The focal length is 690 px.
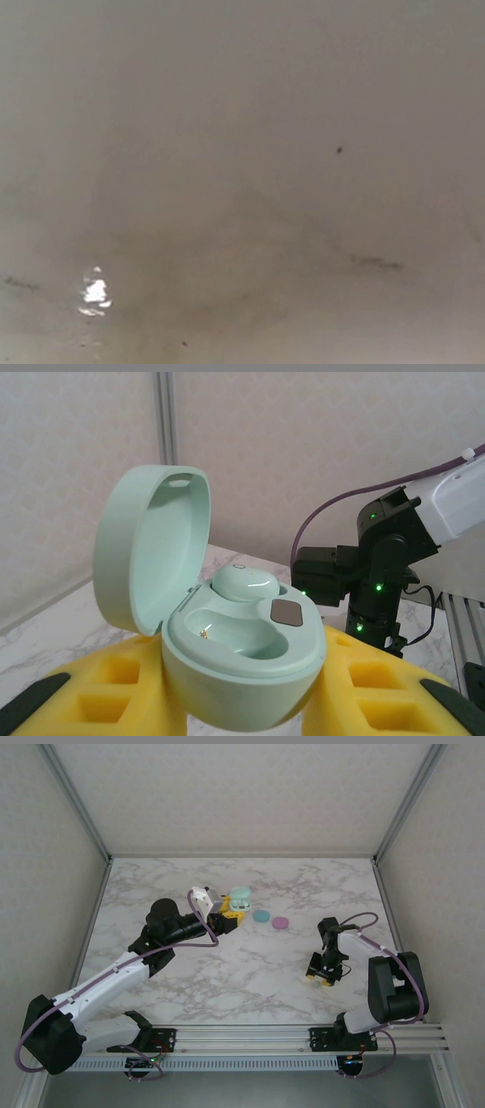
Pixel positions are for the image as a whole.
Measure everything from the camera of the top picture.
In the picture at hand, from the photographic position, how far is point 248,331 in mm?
80

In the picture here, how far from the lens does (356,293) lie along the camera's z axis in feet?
0.245

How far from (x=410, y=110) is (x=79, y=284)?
0.141 ft

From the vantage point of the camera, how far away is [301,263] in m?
0.074

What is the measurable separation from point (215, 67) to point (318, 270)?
2.4cm

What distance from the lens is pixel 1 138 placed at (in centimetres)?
7.3

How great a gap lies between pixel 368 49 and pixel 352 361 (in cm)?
3.8

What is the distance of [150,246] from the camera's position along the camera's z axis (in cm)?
7.6

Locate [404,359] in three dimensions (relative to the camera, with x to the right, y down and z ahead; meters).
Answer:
(0.019, 0.021, 0.078)

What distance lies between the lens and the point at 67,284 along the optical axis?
0.267 feet

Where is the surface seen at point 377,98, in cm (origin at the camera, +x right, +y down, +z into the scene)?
(1.2, -0.8, 6.3)

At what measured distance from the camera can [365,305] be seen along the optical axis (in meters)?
0.075

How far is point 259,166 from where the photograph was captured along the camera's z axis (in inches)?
2.71

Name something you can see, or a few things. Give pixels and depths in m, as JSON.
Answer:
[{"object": "table", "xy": [288, 96], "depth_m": 0.065}]
